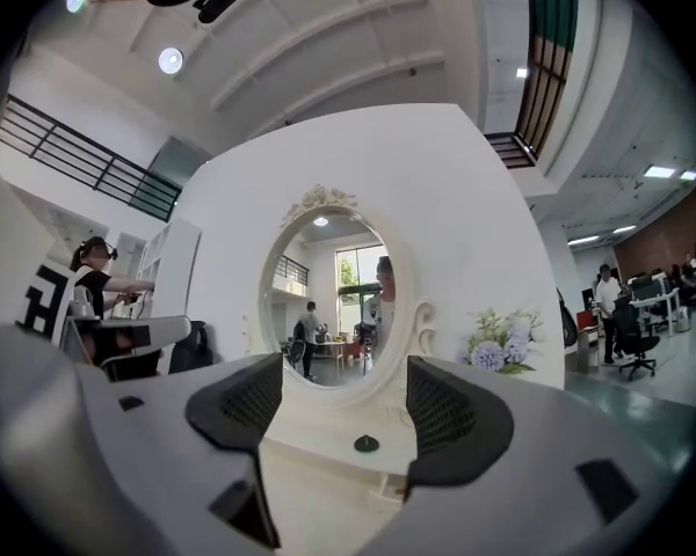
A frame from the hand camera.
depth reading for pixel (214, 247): 97 centimeters
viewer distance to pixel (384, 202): 52 centimeters
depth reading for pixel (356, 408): 39 centimeters
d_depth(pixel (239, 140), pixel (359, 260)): 283 centimeters
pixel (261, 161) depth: 99 centimeters
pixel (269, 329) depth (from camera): 56 centimeters
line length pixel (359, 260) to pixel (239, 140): 532 centimeters
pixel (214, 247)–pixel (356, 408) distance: 120 centimeters
